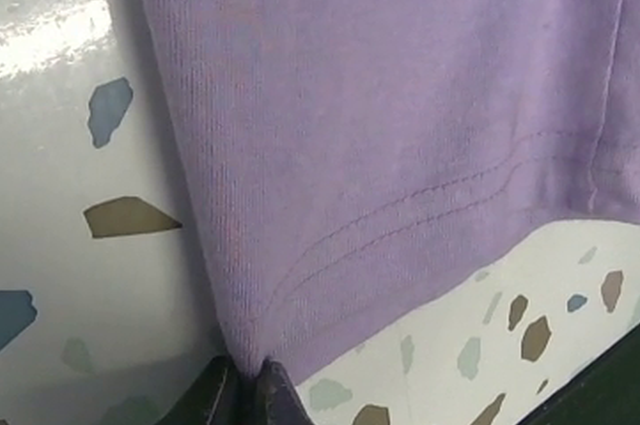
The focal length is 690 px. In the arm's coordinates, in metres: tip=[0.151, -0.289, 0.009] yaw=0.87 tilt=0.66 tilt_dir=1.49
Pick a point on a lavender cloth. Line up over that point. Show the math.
Lavender cloth: pixel (417, 29)
Going straight down, the gripper lands at: (236, 361)
Offset right in the image ~ 0.045 m
Offset up in the image ~ 0.066 m
Image right, in the arm's axes = (cos(yaw), sin(yaw)) = (cos(0.87), sin(0.87)) = (0.645, 0.764)
Image up, in the arm's axes = (-sin(yaw), cos(yaw)) = (-0.764, 0.645)
Move = offset right * image right + offset up * image up = 0.045 * (0.645, 0.764) + 0.066 * (-0.764, 0.645) = (-0.021, 0.077) m
New position = tip + move = (0.151, -0.289) + (-0.021, 0.077) = (0.130, -0.212) m
Length of the move = sqrt((-0.021)**2 + 0.077**2) = 0.080 m
Lined up before the move (within 0.02 m)? 0.080 >= 0.02, so no
